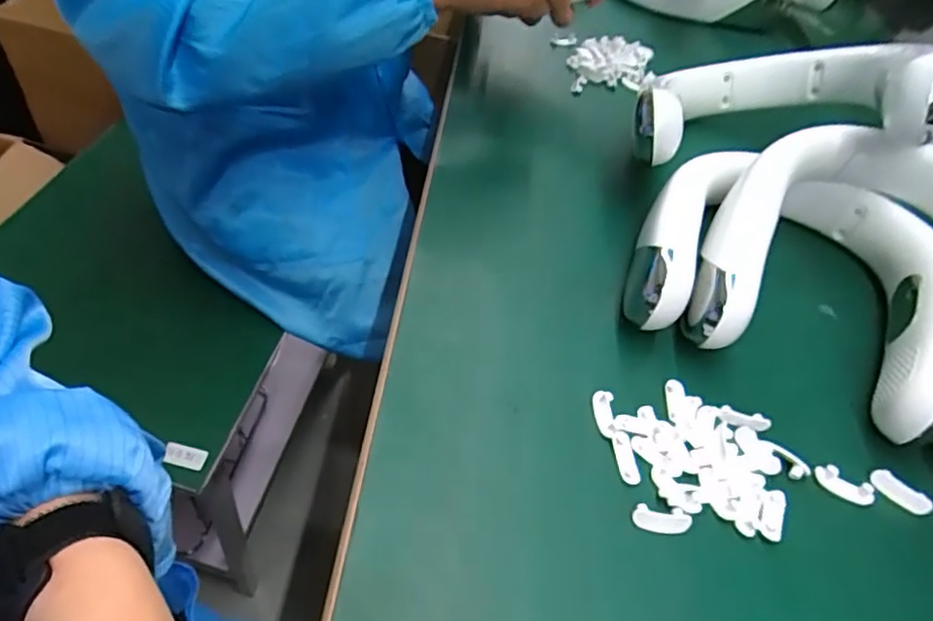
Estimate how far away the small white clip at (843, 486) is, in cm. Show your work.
Edges: (813, 469), (874, 501)
Real size ≈ 3.5 cm
Size in the image = √((874 - 813)² + (501 - 469)²) = 69 px
Focal length ≈ 600 px
Depth = focal length × real size / size in the image = 600 × 3.5 / 69 = 30.4 cm
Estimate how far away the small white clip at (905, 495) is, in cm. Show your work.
Edges: (870, 473), (931, 513)
Real size ≈ 3.7 cm
Size in the image = √((931 - 870)² + (513 - 473)²) = 73 px
Depth = focal length × real size / size in the image = 600 × 3.7 / 73 = 30.4 cm
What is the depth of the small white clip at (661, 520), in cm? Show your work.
Edges: (631, 515), (691, 525)
Real size ≈ 2.9 cm
Size in the image = √((691 - 631)² + (525 - 515)²) = 61 px
Depth = focal length × real size / size in the image = 600 × 2.9 / 61 = 28.5 cm
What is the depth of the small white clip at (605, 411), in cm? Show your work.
Edges: (602, 390), (604, 437)
Real size ≈ 2.6 cm
Size in the image = √((604 - 602)² + (437 - 390)²) = 47 px
Depth = focal length × real size / size in the image = 600 × 2.6 / 47 = 33.2 cm
